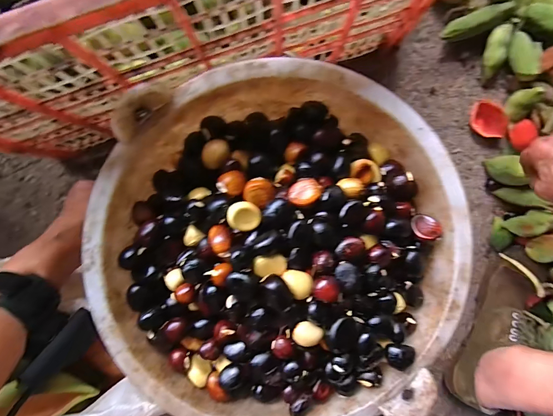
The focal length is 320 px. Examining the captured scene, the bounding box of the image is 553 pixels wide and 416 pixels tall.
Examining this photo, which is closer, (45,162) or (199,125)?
(199,125)

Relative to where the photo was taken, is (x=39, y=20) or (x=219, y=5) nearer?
(x=39, y=20)

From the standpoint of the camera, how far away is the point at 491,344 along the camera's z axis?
1.391 feet

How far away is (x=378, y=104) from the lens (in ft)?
0.874

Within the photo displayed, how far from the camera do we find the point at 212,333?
0.295 meters

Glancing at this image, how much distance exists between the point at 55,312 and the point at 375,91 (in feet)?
1.093

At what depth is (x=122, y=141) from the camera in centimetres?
26.2

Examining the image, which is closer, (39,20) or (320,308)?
(39,20)

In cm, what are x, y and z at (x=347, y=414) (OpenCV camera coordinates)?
(6.4, 18.4, 27.4)

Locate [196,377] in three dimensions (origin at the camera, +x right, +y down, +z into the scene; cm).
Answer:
(-7.4, 15.8, 29.4)

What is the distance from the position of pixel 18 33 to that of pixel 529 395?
595 mm

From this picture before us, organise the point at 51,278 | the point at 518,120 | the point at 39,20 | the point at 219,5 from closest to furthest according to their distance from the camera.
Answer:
the point at 39,20, the point at 219,5, the point at 51,278, the point at 518,120

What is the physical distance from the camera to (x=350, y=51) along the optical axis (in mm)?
419

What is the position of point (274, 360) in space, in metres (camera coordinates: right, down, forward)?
(-0.001, 0.139, 0.286)

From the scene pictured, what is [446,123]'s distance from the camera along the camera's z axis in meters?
0.493

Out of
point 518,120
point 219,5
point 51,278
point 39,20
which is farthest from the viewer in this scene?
point 518,120

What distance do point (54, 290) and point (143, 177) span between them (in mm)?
121

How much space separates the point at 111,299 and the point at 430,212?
29.6cm

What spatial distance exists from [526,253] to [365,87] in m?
0.384

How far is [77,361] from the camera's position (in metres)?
0.290

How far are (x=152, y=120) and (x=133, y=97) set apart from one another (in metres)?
0.030

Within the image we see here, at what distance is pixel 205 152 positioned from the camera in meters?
0.296

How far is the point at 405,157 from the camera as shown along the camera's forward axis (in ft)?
0.982
